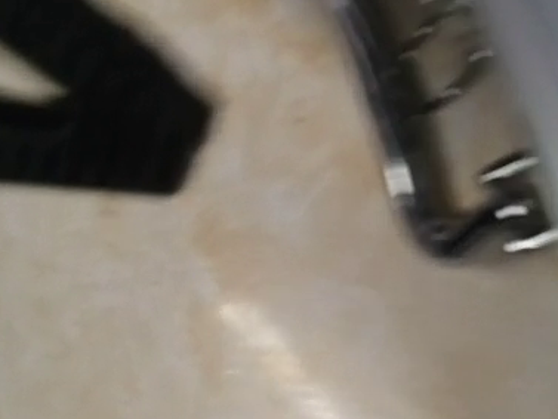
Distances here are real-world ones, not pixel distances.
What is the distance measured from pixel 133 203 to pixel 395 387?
0.101m

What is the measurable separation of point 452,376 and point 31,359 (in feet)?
0.466

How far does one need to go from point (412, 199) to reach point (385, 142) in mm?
17

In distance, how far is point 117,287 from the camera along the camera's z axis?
0.225 m

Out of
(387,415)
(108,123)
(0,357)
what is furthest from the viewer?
(0,357)

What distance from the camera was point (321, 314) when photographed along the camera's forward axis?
0.613ft

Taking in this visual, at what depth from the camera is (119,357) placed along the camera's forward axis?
0.720ft

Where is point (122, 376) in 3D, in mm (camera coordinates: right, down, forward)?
(-46, 49, 217)

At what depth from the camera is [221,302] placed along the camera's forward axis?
20.4 centimetres

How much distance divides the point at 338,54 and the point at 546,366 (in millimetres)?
98

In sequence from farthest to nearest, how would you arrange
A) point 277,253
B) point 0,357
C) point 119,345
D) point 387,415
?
1. point 0,357
2. point 119,345
3. point 277,253
4. point 387,415

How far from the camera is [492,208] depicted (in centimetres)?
14.3

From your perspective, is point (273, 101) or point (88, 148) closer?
point (88, 148)

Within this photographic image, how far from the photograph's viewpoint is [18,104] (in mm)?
95

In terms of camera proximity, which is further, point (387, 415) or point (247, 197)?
point (247, 197)

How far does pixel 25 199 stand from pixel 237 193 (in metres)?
0.091

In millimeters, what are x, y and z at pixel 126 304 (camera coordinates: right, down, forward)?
(-45, 28, 222)

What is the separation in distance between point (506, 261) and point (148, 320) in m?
0.105

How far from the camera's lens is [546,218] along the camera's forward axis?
0.437 feet

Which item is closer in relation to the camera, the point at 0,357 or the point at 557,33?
the point at 557,33

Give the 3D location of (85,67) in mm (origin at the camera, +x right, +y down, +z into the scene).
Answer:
(-22, -16, 84)

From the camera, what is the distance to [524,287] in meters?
0.161

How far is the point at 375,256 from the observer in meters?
0.182
